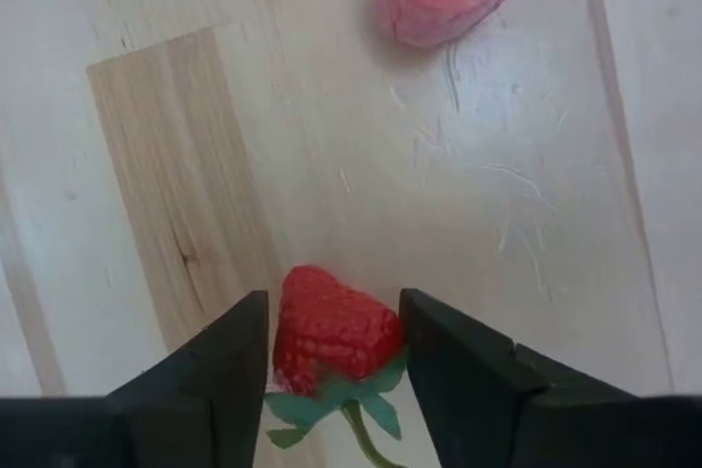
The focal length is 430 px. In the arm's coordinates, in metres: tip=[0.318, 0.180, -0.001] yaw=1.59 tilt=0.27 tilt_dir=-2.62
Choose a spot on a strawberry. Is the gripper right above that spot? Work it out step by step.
Strawberry: at (325, 331)
Where the gripper would land: (336, 304)
Gap right in the picture: about -0.002 m
Gap up in the picture: about -0.002 m
Picture right, in the arm's axes = (cos(yaw), sin(yaw)) = (cos(1.59), sin(1.59)) = (-0.019, 1.000)
Picture up, in the arm's axes = (-sin(yaw), cos(yaw)) = (-1.000, -0.019)
Move = gap right * picture right + gap up * picture up = -0.002 * (-0.019, 1.000) + (-0.002) * (-1.000, -0.019) = (0.002, -0.002) m
Target = tip + move = (0.318, 0.180) + (0.002, -0.002) = (0.320, 0.178) m
Length of the move = sqrt(0.002^2 + (-0.002)^2) = 0.003 m
Lined up (within 0.02 m)? 0.003 < 0.02, so yes
